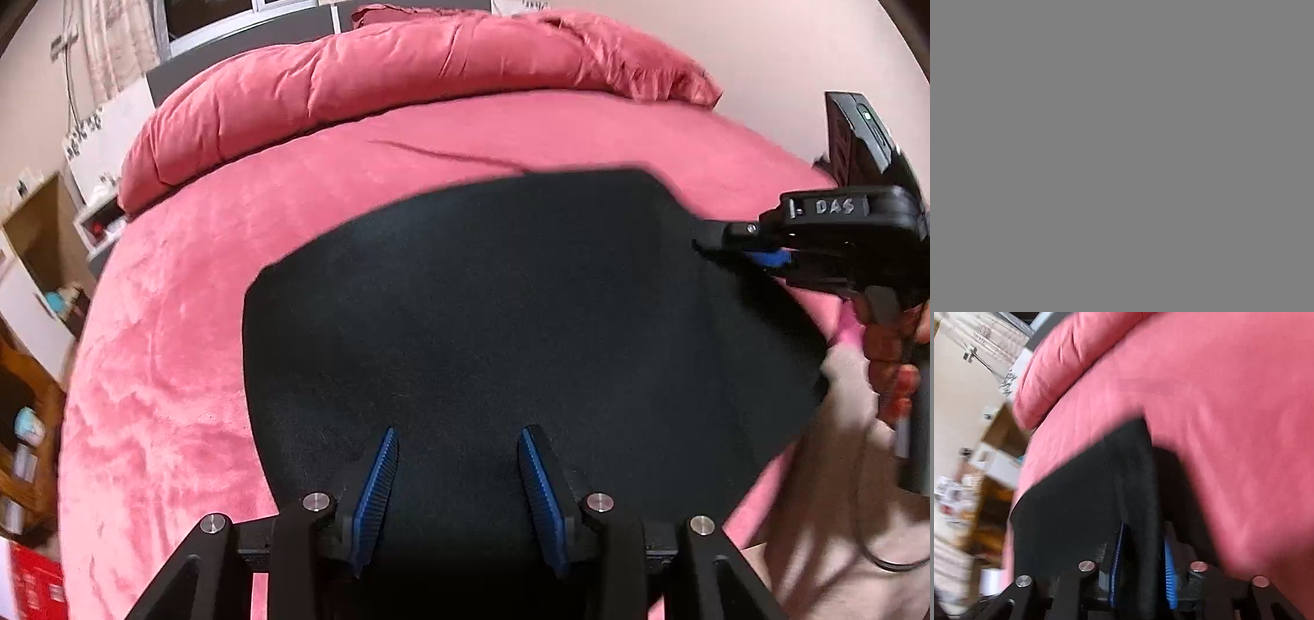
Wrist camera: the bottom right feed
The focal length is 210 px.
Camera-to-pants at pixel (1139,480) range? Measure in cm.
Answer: 12.7 cm.
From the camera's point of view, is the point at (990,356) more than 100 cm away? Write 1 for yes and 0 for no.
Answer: 1
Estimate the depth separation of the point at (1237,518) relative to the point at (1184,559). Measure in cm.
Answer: 5.1 cm.
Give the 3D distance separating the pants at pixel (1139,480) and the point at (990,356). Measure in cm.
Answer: 224.1 cm.
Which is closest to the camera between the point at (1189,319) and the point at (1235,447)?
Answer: The point at (1235,447).
